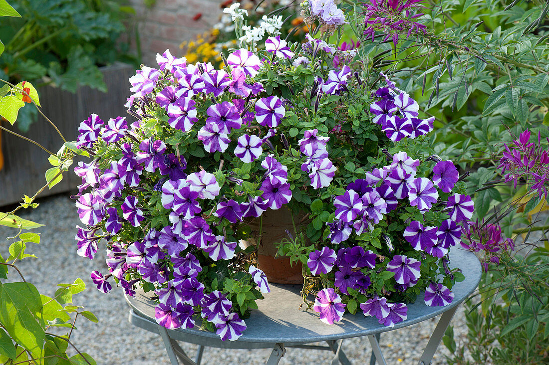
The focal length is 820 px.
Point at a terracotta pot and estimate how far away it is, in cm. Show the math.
Pixel: (270, 250)
Opposite edges: (267, 211), (283, 283)
Size in pixels = sqrt((283 - 267)^2 + (283 - 211)^2) = 74 px
Real size ≈ 13.1 cm
Distance = focal length * real size / size in pixels = 820 * 13.1 / 74 = 145.2 cm
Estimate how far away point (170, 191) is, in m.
1.261
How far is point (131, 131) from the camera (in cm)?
138.3
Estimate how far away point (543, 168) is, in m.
1.409
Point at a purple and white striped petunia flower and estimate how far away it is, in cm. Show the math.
Pixel: (329, 305)
Opposite edges: (323, 288), (333, 323)
Size in pixels = sqrt((333 - 323)^2 + (323 - 288)^2) = 36 px
Real size ≈ 5.8 cm
Distance = focal length * real size / size in pixels = 820 * 5.8 / 36 = 132.1 cm
